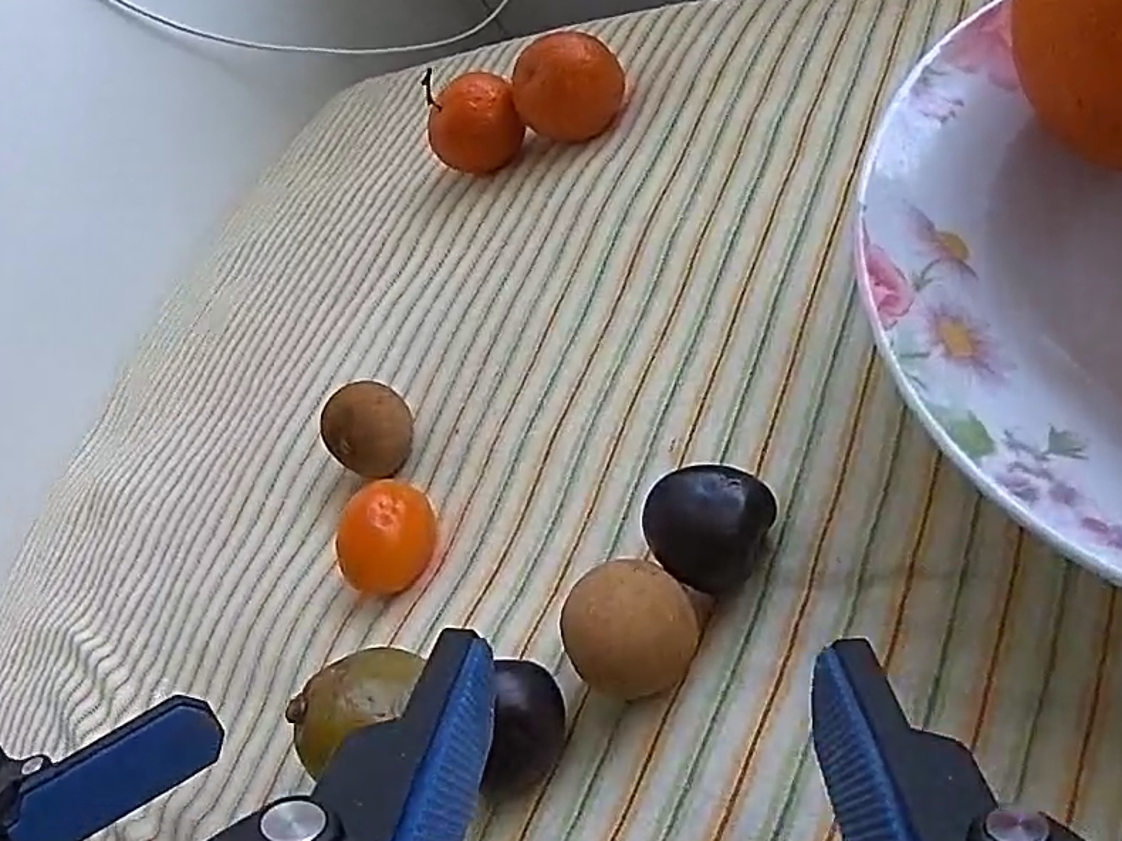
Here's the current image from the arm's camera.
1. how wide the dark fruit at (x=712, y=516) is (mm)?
23 millimeters
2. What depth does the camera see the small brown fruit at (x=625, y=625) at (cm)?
14.9 centimeters
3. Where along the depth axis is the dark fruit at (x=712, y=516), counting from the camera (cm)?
15.8 centimeters
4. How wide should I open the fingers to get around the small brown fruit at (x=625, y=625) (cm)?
2.3 centimeters
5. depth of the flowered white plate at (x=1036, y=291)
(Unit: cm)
15.6 centimeters
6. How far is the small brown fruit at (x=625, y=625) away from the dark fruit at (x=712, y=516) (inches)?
1.0 inches
